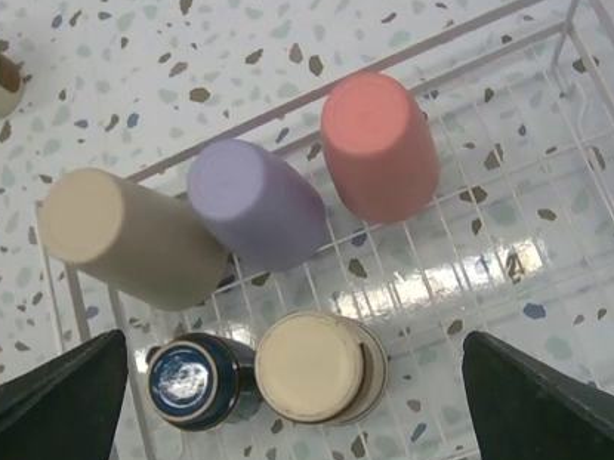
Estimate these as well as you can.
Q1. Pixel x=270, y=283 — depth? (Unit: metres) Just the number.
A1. 0.492

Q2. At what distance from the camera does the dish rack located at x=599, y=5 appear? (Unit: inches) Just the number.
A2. 14.9

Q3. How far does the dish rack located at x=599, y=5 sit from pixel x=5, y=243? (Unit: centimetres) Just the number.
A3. 54.3

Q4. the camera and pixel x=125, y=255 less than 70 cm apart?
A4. Yep

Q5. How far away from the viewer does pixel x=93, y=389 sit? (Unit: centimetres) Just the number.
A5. 12.5

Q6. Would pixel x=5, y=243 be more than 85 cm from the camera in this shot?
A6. Nope

